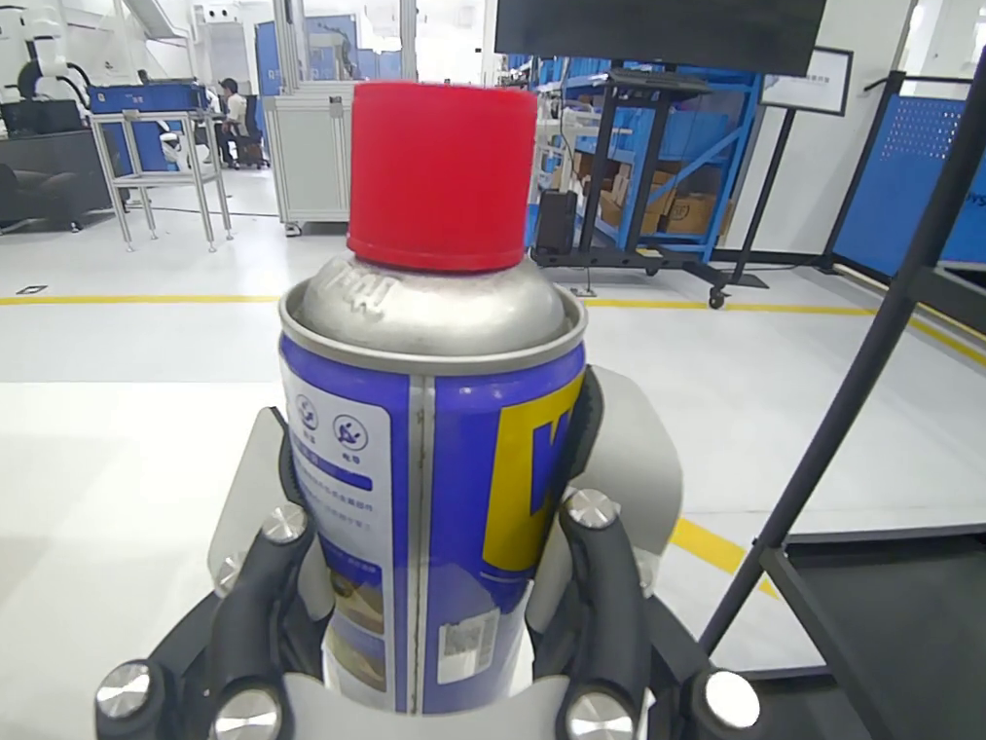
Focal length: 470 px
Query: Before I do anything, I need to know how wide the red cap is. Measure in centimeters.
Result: 3.1
